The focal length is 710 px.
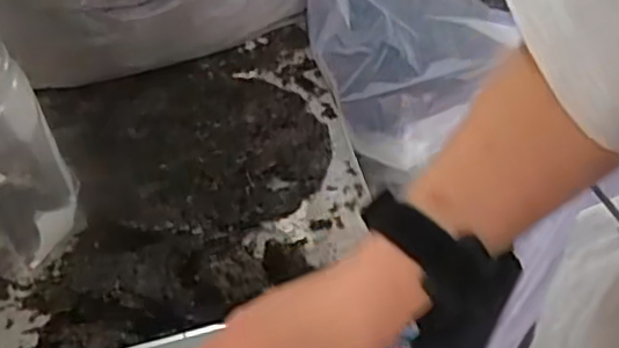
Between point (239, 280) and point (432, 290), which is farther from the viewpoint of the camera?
point (239, 280)

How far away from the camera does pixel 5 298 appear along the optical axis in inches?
26.22

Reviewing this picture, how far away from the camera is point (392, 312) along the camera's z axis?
0.33 m

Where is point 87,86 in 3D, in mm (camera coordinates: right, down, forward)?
(-264, -104, 838)

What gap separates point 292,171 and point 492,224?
16.62 inches

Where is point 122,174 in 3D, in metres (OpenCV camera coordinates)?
(-0.193, 0.001, 0.726)

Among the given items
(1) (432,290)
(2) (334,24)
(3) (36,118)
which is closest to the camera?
(1) (432,290)

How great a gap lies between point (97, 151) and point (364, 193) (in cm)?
28.5

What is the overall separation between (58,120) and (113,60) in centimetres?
10.2

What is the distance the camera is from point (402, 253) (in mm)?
340

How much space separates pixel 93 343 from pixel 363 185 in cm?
32.3

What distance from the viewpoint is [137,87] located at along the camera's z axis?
834mm

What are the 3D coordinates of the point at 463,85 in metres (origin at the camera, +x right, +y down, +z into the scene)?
(0.150, -0.087, 0.707)

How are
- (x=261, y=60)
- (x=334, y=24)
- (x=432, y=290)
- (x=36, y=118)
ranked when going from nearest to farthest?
1. (x=432, y=290)
2. (x=36, y=118)
3. (x=334, y=24)
4. (x=261, y=60)

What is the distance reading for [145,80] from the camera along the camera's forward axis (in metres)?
0.83

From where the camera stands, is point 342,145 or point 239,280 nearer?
point 239,280

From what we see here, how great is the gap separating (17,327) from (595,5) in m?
0.55

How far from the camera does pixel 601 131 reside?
1.105 feet

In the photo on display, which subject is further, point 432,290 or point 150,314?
point 150,314

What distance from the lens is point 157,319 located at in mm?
597

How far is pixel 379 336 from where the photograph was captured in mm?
333

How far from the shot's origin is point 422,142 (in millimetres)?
758

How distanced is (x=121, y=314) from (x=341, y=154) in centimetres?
30.5
